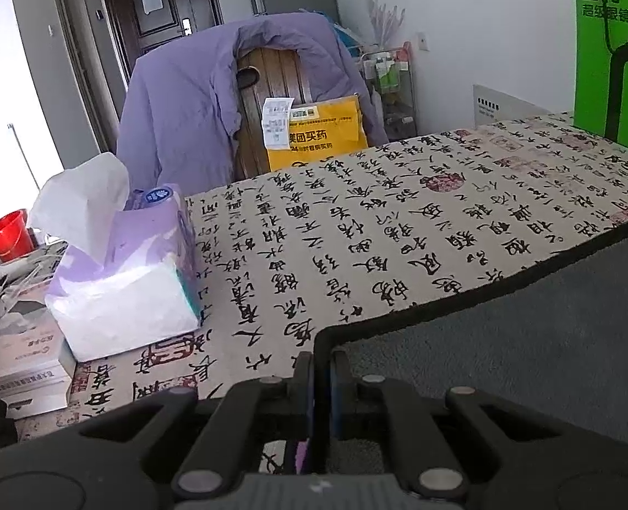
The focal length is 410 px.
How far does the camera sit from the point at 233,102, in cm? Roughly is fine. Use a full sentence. Looking through the camera, the point at 233,102 is about 77 cm away.
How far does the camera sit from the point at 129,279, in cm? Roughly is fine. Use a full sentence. Looking through the camera, the point at 129,279 is about 24 cm away.
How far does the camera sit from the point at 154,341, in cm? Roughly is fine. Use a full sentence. Looking through the camera, the point at 154,341 is about 27 cm away.
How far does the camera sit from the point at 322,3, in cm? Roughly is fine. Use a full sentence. Looking through the camera, the point at 322,3 is about 253 cm away.
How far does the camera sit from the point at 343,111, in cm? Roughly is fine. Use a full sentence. Looking through the camera, the point at 343,111 is about 61 cm away.
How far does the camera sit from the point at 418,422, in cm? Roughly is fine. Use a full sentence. Looking through the camera, the point at 418,422 is about 8 cm away.
